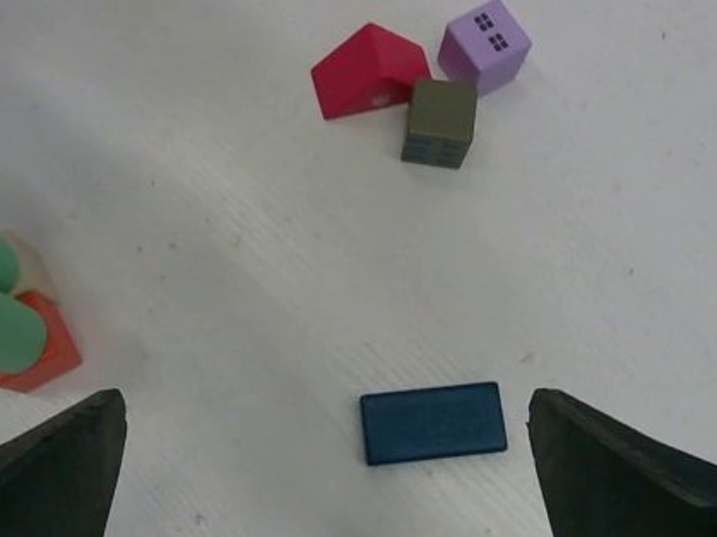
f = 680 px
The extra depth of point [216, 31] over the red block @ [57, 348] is 7.4 centimetres.
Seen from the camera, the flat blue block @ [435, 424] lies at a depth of 27.8 centimetres.
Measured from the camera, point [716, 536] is 7.7 centimetres away.
